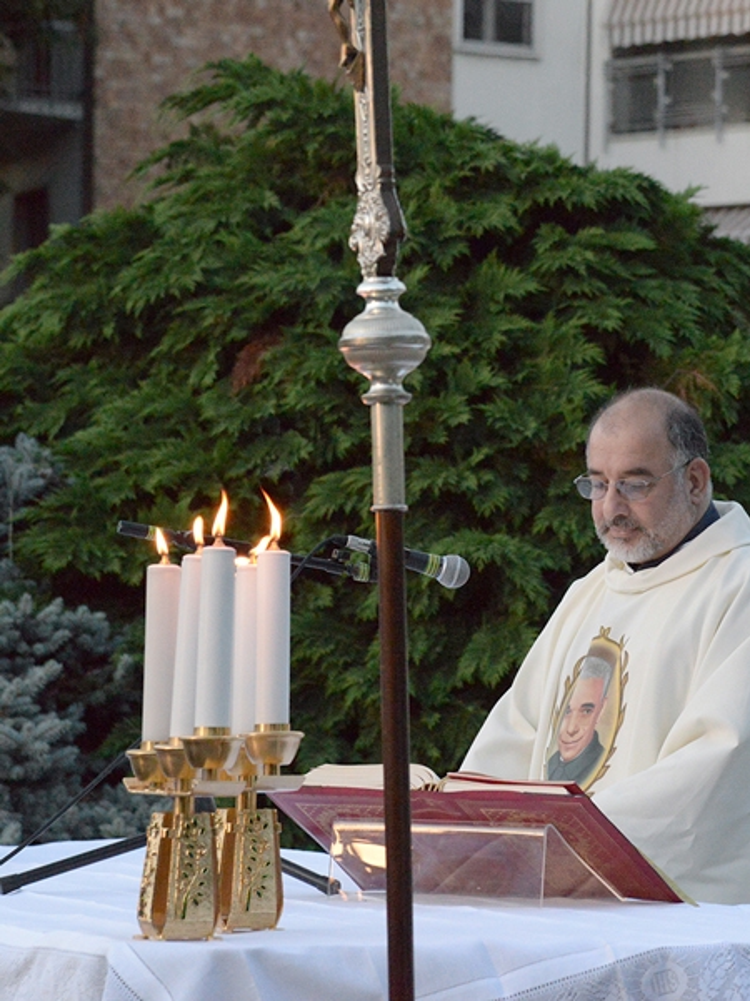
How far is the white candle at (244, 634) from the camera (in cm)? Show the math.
Endpoints: (248, 558), (242, 734)
Actual span ≈ 22.4 cm
Span in the image = √((248 - 242)² + (734 - 558)²) = 176 px
Focal length ≈ 3490 px
Distance = focal length · actual span / span in the image = 3490 · 22.4 / 176 = 444.2 cm
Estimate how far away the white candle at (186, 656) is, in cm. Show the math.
Endpoints: (191, 554), (181, 738)
Actual span ≈ 22.8 cm
Span in the image = √((191 - 181)² + (738 - 554)²) = 184 px
Distance = focal length · actual span / span in the image = 3490 · 22.8 / 184 = 432.5 cm
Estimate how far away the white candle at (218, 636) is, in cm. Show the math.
Endpoints: (219, 545), (213, 727)
Actual span ≈ 22.3 cm
Span in the image = √((219 - 213)² + (727 - 545)²) = 182 px
Distance = focal length · actual span / span in the image = 3490 · 22.3 / 182 = 427.6 cm
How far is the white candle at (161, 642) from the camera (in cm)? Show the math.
Endpoints: (164, 562), (158, 741)
Actual span ≈ 22.8 cm
Span in the image = √((164 - 158)² + (741 - 562)²) = 179 px
Distance = focal length · actual span / span in the image = 3490 · 22.8 / 179 = 444.5 cm
